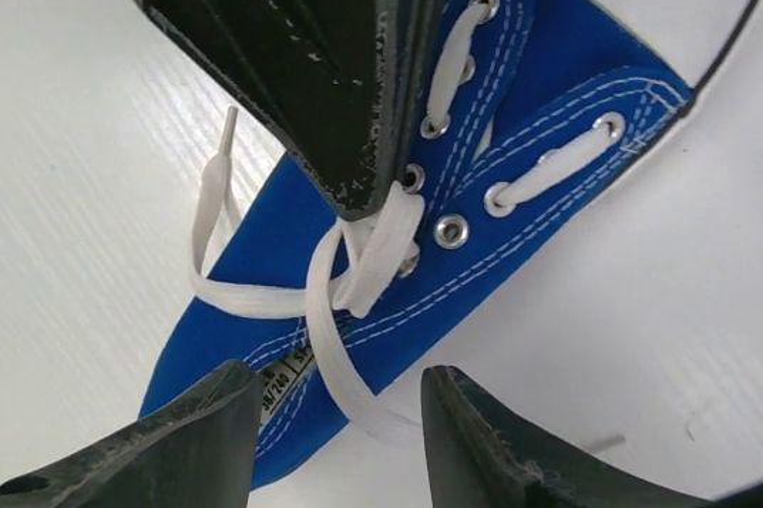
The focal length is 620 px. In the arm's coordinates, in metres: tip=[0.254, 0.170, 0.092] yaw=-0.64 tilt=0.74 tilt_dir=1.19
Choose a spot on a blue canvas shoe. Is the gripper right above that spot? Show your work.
Blue canvas shoe: at (585, 43)
Where the gripper would land: (359, 350)
Error right in the picture ≈ 0.057 m
Error up in the picture ≈ 0.084 m
Picture right, in the arm's axes = (cos(yaw), sin(yaw)) = (cos(-0.64), sin(-0.64)) = (0.802, -0.597)
Picture up, in the arm's axes = (-sin(yaw), cos(yaw)) = (0.597, 0.802)
Move = error right × picture right + error up × picture up = 0.057 × (0.802, -0.597) + 0.084 × (0.597, 0.802) = (0.096, 0.033) m
Target = tip + move = (0.254, 0.170) + (0.096, 0.033) = (0.350, 0.203) m
Length of the move = √(0.096² + 0.033²) = 0.102 m
Lined up (within 0.02 m)? 0.102 ≥ 0.02, so no
